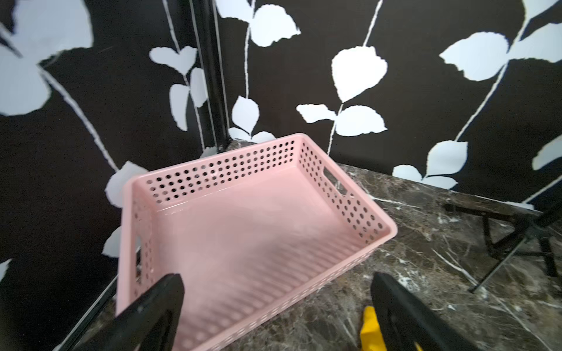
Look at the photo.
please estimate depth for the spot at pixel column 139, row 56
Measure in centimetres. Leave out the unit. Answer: 30.7
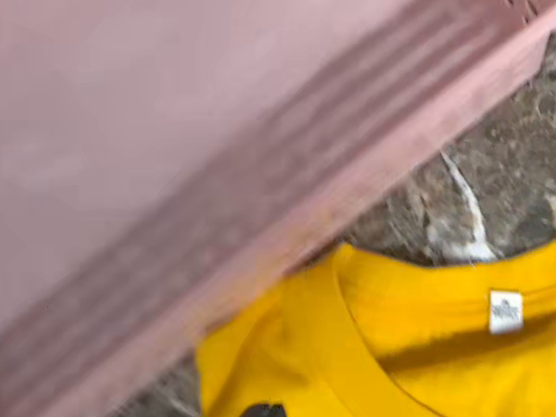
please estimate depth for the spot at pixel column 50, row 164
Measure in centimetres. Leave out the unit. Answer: 32.7
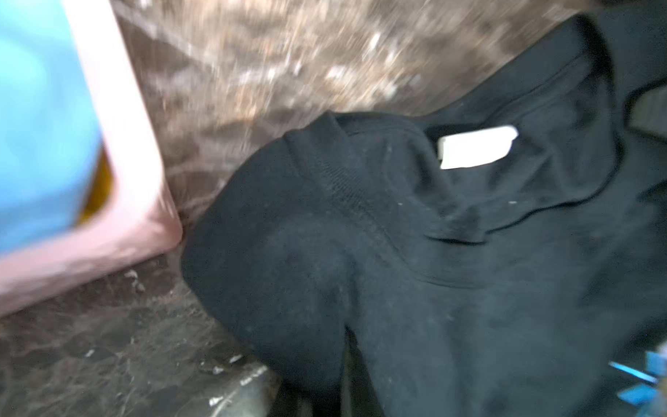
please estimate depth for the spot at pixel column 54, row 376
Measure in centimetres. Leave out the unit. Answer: 11.1
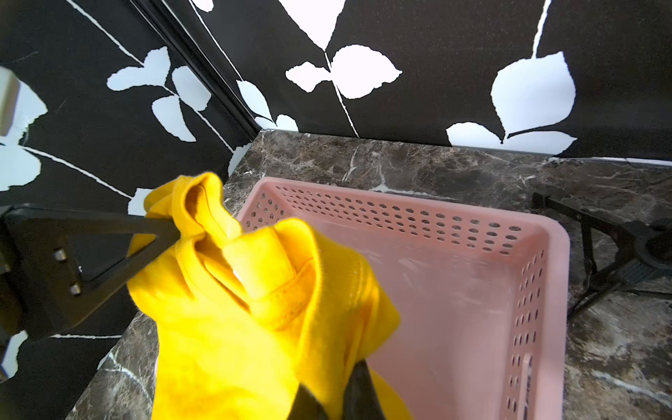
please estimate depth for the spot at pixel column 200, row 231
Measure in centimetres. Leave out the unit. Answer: 16.8
